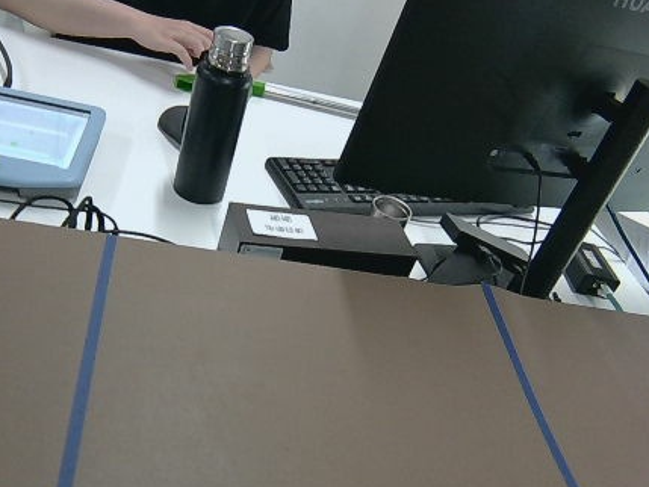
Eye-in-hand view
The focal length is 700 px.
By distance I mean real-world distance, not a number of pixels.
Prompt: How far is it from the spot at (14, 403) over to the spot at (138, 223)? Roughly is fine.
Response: approximately 0.40 m

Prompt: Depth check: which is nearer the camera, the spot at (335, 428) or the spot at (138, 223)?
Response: the spot at (335, 428)

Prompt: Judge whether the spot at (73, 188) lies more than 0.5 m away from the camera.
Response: yes

